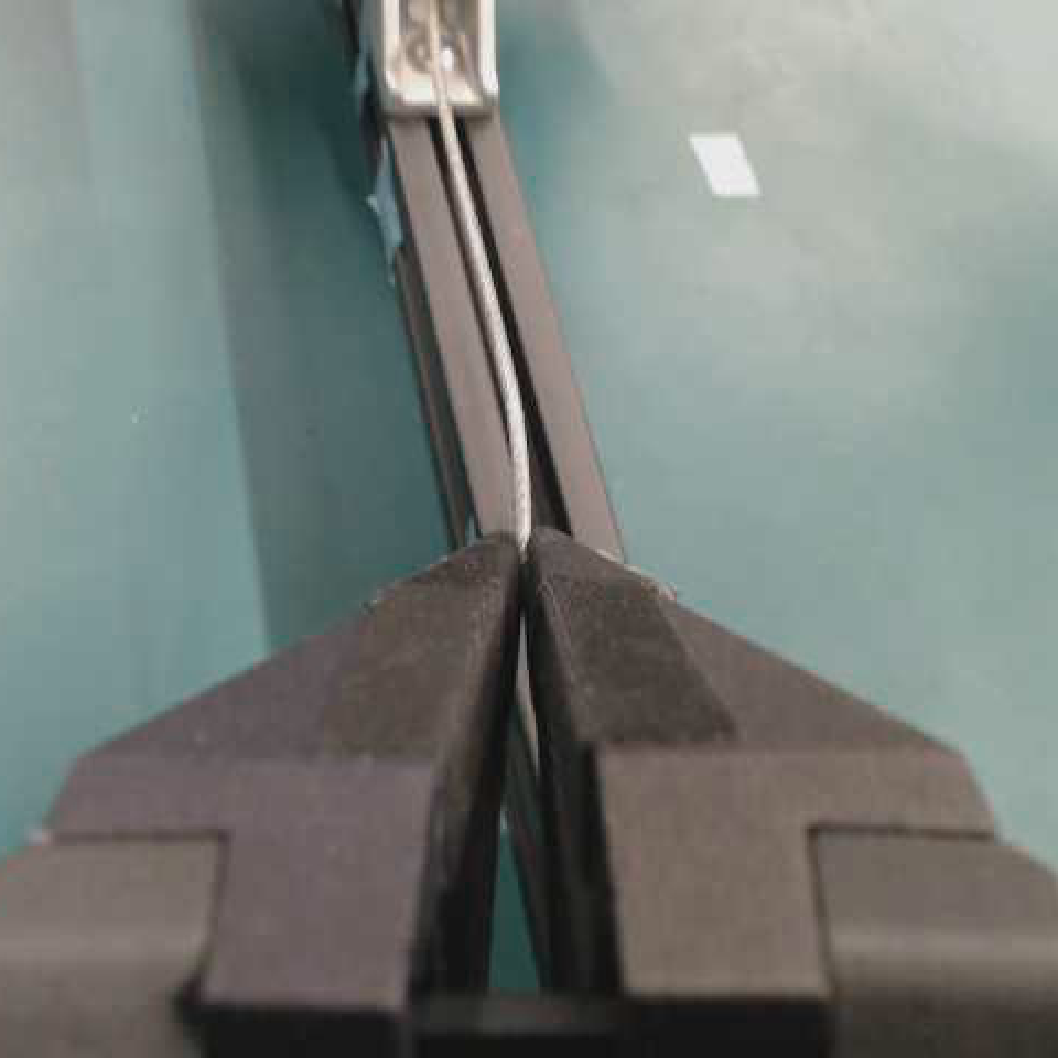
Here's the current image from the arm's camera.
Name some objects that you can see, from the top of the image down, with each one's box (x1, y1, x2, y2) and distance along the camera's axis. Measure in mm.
silver metal clamp: [364, 0, 498, 115]; 233 mm
black metal rail: [361, 97, 624, 987]; 204 mm
white paper piece: [690, 132, 760, 198]; 299 mm

